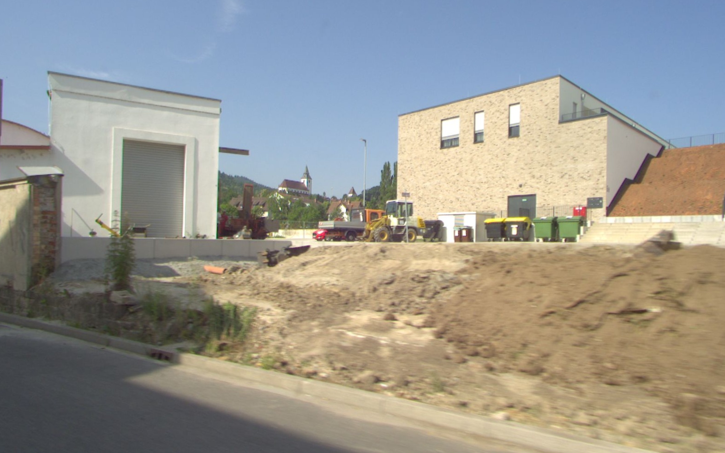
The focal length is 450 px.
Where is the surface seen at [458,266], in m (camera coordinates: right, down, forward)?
(1.83, 0.74, 8.57)

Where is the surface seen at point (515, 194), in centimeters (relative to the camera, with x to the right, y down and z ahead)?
(1131, -229, 3351)

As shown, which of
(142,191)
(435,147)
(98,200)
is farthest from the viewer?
(435,147)

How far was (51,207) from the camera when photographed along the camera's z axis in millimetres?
9000

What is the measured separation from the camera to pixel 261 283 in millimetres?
8701

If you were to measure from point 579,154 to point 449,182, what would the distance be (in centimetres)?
1060

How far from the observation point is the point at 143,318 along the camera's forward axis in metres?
6.96

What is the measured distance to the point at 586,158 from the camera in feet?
97.9

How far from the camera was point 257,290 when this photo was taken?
8452 millimetres

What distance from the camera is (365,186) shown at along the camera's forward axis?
1479 inches

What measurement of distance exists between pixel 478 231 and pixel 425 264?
21.7 metres

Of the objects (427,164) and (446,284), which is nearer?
(446,284)

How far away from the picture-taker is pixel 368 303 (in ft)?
25.6

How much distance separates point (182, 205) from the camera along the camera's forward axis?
19.5 meters

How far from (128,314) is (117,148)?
13.1 meters

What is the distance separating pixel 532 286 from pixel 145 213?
16.9m

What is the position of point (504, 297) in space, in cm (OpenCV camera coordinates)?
(199, 96, 633)

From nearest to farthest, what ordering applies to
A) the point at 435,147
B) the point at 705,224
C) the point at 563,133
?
the point at 705,224, the point at 563,133, the point at 435,147

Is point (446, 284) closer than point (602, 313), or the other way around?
point (602, 313)

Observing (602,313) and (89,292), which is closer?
(602,313)

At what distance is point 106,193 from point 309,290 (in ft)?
43.6

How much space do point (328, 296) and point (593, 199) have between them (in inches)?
1052

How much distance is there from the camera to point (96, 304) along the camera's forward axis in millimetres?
7266
